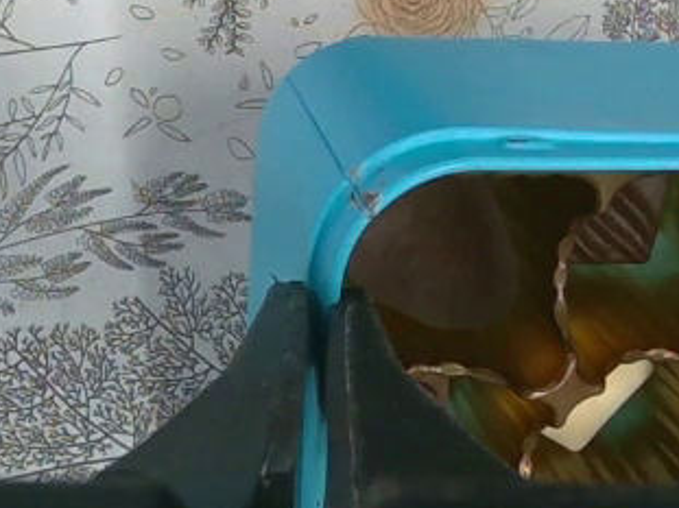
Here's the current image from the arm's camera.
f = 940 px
In terms of distance from the camera, by what margin does point (507,77) exceed point (560,142)? -> 24 mm
Where along the depth axis is point (92,288), counting from the camera? -> 266 mm
Which one is less deep in the scene, point (658,295) or point (62,92)? -> point (658,295)
Depth estimate for point (243,397), please. -> 97 mm
What is the distance between the camera and point (450,5)? -> 285 mm
From point (62,92), how far is point (450,5)? -> 119 mm
what is distance between point (658,295) and point (92,288) -> 152 mm
